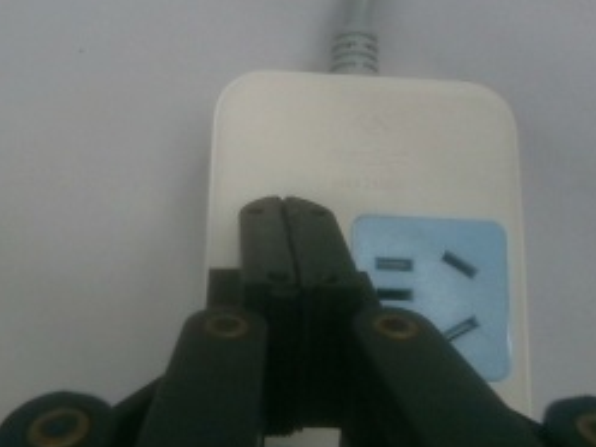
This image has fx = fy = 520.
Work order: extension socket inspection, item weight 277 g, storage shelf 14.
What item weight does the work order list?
277 g

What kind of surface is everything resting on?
A plain, pale grey surface

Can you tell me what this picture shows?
A dark robotic gripper with its jaws closed is positioned over a white power strip that has a light blue socket panel and a grey cord.

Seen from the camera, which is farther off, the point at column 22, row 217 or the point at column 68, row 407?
point at column 22, row 217

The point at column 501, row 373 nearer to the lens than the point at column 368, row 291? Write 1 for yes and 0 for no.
0

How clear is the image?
It is somewhat blurry and dim, with muted colours.

